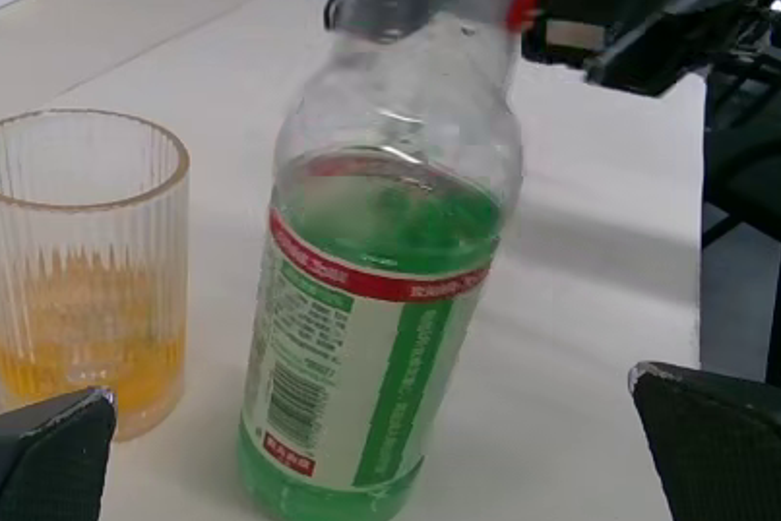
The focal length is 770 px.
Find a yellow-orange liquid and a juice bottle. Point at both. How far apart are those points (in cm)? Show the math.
Yellow-orange liquid: at (130, 351), depth: about 25.5 cm
Juice bottle: at (396, 157), depth: about 17.7 cm
Gap in the image plane: about 9.1 cm
Depth gap = 25.5 - 17.7 = 7.8 cm
Distance = sqrt(gap in the image plane^2 + depth gap^2) = sqrt(9.1^2 + 7.8^2) = 12.0 cm
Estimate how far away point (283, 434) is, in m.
0.23
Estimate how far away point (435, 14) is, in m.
0.16
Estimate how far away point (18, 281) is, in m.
0.23
